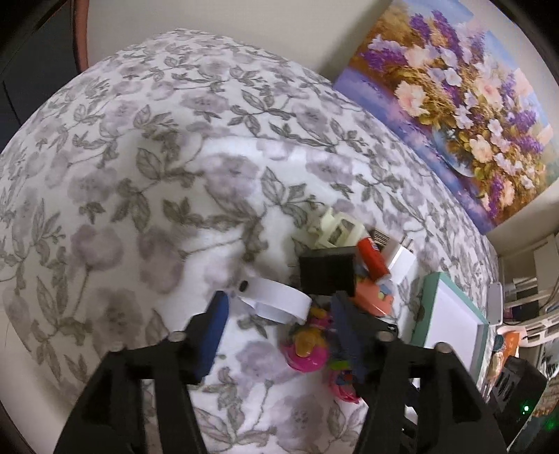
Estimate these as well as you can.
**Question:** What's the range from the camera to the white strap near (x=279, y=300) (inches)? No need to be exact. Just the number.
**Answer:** 6

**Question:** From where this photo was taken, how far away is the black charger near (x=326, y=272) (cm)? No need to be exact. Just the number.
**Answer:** 18

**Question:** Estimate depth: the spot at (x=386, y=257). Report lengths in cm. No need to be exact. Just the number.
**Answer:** 23

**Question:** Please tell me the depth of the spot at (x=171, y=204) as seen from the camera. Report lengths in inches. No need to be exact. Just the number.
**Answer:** 8

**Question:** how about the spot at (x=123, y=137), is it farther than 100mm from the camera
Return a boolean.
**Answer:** True

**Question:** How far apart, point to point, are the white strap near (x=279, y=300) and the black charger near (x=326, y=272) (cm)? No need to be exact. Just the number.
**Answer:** 5

